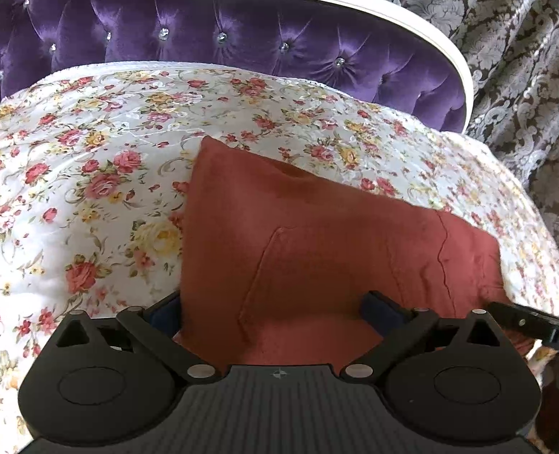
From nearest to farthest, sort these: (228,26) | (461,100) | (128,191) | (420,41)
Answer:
(128,191), (228,26), (420,41), (461,100)

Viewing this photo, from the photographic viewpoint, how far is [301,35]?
1.089ft

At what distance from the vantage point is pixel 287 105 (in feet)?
1.009

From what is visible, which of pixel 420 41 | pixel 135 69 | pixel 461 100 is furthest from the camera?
pixel 461 100

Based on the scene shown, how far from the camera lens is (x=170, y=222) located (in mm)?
163

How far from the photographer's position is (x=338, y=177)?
242 mm

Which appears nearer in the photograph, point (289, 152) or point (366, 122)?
point (289, 152)

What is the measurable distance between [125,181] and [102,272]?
0.246ft

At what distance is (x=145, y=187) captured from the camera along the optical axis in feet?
0.570

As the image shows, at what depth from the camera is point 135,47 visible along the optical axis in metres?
0.291

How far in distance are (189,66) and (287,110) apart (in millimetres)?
163

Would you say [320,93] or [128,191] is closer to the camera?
[128,191]

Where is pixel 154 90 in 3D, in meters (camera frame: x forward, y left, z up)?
(0.258, 0.146, 0.161)

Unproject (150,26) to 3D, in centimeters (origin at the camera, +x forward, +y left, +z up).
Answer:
(27.8, 19.4, 30.3)

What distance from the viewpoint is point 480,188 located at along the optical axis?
1.201ft

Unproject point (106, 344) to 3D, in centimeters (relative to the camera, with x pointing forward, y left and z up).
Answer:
(6.3, 5.4, -3.6)

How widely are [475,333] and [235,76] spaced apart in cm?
36.9

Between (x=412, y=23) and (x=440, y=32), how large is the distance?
78 mm

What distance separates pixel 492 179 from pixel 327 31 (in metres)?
0.440

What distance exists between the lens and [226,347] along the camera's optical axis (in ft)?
0.386

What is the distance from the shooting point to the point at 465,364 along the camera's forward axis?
0.053 metres

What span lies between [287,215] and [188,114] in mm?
158
